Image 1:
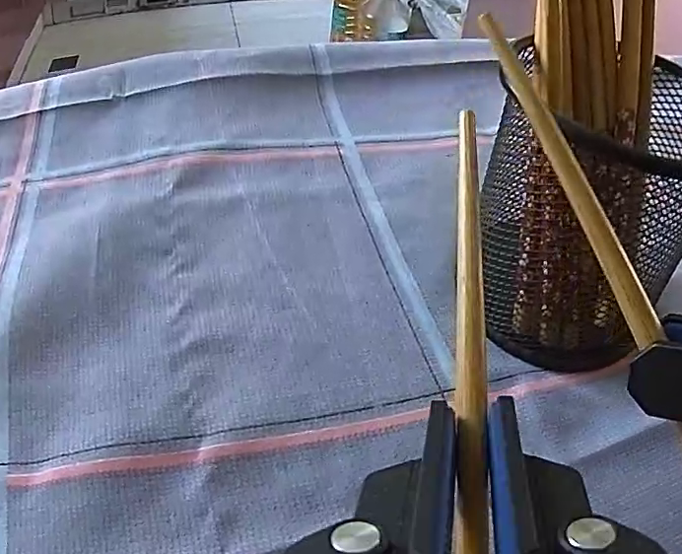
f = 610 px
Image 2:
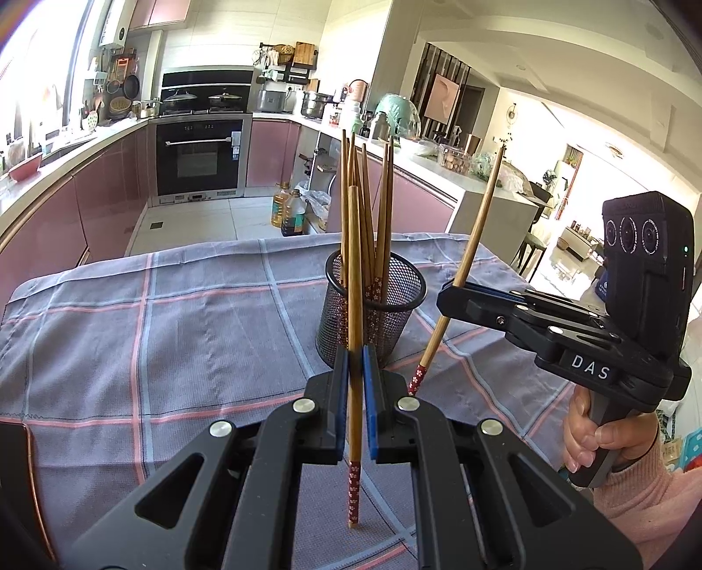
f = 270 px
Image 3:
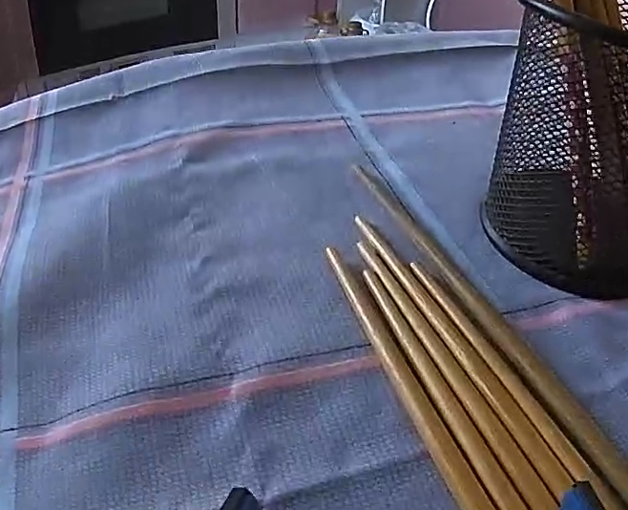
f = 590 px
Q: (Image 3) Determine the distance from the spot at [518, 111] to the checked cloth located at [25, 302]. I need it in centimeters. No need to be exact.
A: about 18 cm
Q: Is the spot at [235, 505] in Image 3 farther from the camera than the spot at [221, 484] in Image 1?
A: no
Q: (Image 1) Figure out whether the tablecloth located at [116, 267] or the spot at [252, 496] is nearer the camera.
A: the spot at [252, 496]
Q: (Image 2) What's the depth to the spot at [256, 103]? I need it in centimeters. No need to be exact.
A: about 197 cm
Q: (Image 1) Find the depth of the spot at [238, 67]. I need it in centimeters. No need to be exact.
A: about 33 cm
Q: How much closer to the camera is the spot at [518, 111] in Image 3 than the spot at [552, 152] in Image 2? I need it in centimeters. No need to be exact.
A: 420 cm
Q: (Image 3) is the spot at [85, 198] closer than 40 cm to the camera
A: yes
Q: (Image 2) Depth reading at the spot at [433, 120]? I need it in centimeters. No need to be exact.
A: about 321 cm
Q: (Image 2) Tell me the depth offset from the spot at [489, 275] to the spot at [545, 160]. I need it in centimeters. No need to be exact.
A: about 397 cm
